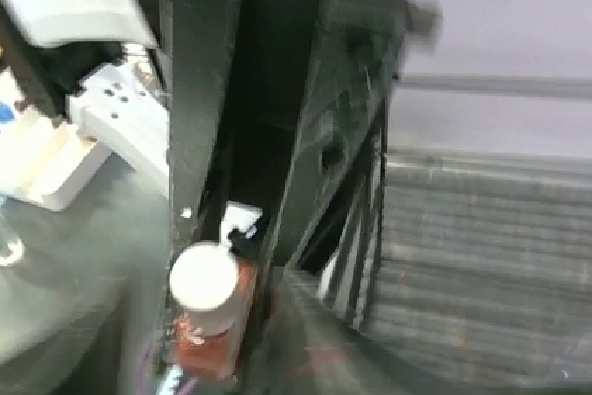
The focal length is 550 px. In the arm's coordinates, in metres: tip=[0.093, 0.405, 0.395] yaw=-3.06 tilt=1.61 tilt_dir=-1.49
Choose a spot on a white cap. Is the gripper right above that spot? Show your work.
White cap: pixel (204, 277)
Going straight down, the gripper lands at: (208, 284)
Error right in the image ≈ 0.001 m
Error up in the image ≈ -0.008 m
Image right, in the arm's axes = (cos(yaw), sin(yaw)) = (cos(-3.06), sin(-3.06)) = (-0.997, -0.082)
Image up, in the arm's axes = (-sin(yaw), cos(yaw)) = (0.082, -0.997)
Move = error right × image right + error up × image up = 0.001 × (-0.997, -0.082) + (-0.008) × (0.082, -0.997) = (-0.002, 0.008) m
Target = tip + move = (0.093, 0.405) + (-0.002, 0.008) = (0.091, 0.413) m
Distance to move = √((-0.002)² + 0.008²) = 0.008 m
Lined up (within 0.02 m)? 0.008 < 0.02, so yes
